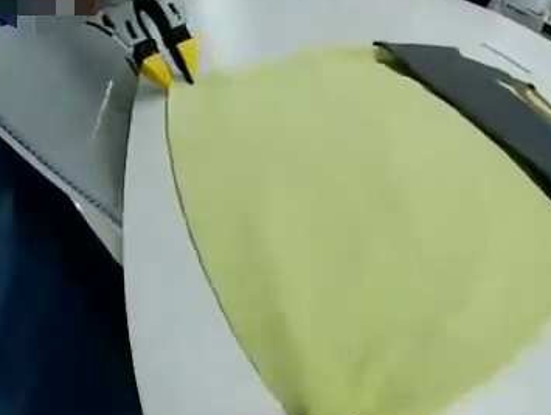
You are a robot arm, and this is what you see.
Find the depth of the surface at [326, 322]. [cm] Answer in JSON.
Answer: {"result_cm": 13.1}
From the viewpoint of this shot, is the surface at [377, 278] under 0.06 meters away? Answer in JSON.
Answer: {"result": false}
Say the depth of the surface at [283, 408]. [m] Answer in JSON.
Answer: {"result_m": 0.108}
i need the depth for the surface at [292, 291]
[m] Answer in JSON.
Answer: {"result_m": 0.143}
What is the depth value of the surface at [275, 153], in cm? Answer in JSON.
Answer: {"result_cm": 21.5}
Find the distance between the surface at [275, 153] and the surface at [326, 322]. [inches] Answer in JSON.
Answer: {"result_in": 4.7}
